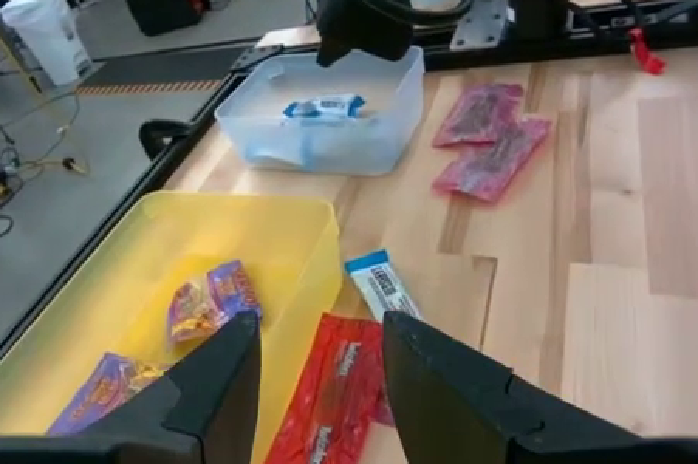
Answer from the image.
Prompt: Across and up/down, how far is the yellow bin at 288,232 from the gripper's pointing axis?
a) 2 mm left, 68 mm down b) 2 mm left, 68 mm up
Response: a

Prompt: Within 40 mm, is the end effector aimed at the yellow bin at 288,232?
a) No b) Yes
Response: a

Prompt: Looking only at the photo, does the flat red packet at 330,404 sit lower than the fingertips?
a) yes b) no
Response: a

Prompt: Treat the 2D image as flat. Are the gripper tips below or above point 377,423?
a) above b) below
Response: a

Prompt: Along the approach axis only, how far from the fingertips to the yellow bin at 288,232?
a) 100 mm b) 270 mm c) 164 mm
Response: b

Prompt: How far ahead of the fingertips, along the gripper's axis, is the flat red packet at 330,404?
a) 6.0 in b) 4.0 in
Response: a

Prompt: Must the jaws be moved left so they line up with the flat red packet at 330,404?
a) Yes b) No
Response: b

